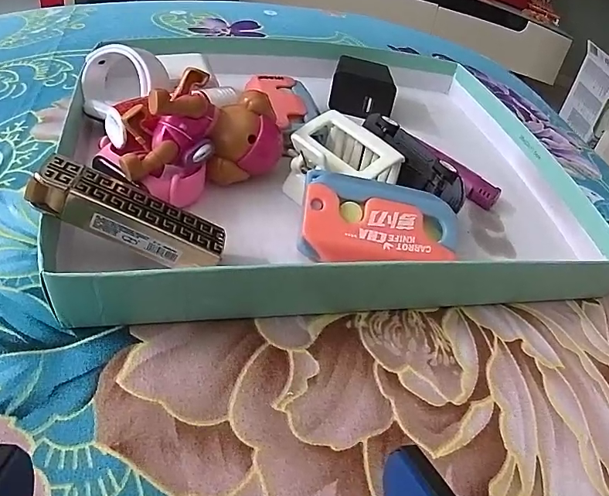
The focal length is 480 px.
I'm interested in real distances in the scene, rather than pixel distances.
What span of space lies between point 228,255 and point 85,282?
0.07 m

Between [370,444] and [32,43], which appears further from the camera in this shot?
[32,43]

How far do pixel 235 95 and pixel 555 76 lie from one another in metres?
1.96

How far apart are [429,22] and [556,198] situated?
4.560ft

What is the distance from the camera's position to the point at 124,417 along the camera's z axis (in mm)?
142

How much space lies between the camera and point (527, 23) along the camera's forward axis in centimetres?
151.2

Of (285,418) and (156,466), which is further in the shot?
(285,418)

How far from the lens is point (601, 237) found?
0.809 ft

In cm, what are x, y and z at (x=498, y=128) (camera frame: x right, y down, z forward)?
(15.1, -9.4, 33.6)

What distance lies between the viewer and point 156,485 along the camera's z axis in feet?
0.42

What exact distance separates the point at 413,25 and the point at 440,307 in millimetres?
1487

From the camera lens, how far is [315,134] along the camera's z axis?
246mm

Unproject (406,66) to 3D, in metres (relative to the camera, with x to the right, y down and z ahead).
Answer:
(0.089, -0.151, 0.369)

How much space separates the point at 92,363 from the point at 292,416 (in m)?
0.07

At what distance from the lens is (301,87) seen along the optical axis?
29.6cm

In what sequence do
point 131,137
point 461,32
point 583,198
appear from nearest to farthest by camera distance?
1. point 131,137
2. point 583,198
3. point 461,32

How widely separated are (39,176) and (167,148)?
0.204ft

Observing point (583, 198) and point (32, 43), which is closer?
point (583, 198)

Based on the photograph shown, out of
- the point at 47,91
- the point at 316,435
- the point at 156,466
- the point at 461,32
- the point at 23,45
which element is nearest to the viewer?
the point at 156,466

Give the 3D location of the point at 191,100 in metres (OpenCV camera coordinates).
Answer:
(-0.048, -0.067, 0.200)

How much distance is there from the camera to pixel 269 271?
165 mm

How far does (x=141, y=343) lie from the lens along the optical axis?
16.4 cm

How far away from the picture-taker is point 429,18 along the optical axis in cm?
142.6
